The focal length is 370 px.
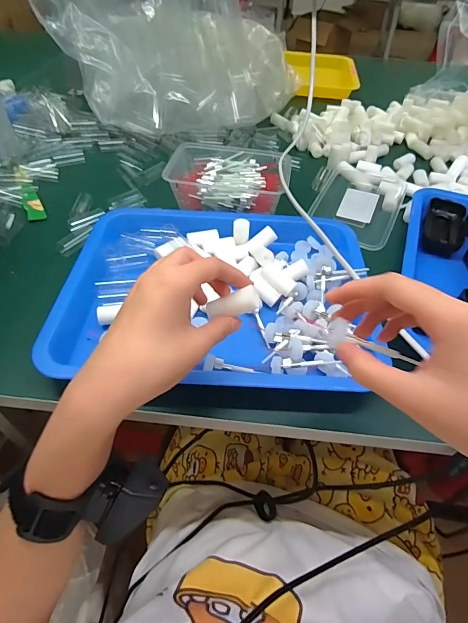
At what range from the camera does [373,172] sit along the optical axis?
614 millimetres

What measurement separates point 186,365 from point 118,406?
47 mm

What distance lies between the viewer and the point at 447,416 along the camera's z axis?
0.185 m

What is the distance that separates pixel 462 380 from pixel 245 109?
63.2 cm

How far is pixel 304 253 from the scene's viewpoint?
0.485 meters

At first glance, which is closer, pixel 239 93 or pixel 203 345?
pixel 203 345

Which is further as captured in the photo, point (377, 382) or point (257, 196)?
point (257, 196)

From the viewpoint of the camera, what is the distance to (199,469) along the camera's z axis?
0.530 metres

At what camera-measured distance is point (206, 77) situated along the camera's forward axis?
0.632 m

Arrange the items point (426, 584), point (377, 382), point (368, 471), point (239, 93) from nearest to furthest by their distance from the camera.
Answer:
point (377, 382) < point (426, 584) < point (368, 471) < point (239, 93)

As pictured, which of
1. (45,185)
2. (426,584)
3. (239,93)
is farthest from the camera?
(239,93)

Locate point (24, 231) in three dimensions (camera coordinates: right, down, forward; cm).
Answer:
(-28.3, -10.8, 51.4)

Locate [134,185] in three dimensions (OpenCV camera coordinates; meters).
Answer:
(-0.155, -0.197, 0.586)

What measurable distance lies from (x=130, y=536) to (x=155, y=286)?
1.725 feet

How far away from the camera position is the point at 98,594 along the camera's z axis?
0.603 m

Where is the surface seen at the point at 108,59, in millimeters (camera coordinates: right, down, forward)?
(-199, -401, 596)

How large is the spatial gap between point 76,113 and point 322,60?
0.685 meters

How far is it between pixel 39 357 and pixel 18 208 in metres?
0.303

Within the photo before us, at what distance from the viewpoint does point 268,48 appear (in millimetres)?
661

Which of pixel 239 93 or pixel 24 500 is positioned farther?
pixel 239 93

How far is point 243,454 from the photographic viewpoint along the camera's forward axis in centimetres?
54.9

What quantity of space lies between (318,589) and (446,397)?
11.08 inches

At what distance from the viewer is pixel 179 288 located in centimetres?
24.1
